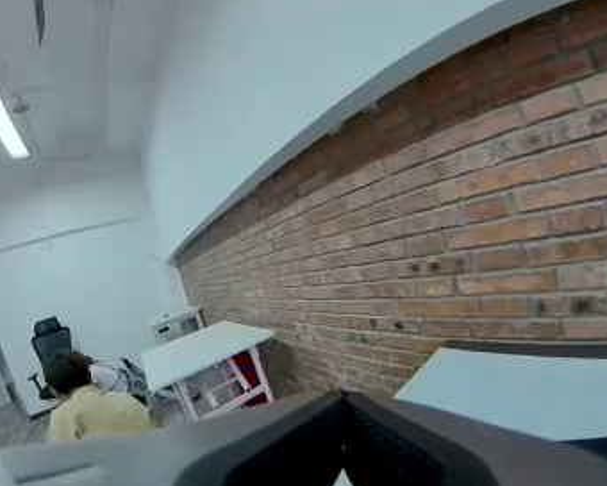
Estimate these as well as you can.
- Which one is more in the foreground, pixel (266, 392) or pixel (197, 179)?
- Pixel (266, 392)
- how far between pixel (197, 179) and pixel (332, 376)
No need to be exact.
- 52 inches
- Measure pixel (566, 256) to pixel (457, 90), straight line. No need to be exact.
- 17 inches
- Which is at a greater distance from the camera, pixel (332, 376) or pixel (470, 392)?
- Pixel (332, 376)
- Can you tell me which is farther away, pixel (279, 211) or pixel (457, 90)?
- Pixel (279, 211)
- How far is pixel (566, 256) from me, looking through this camera? No need to be exact.
- 15 inches
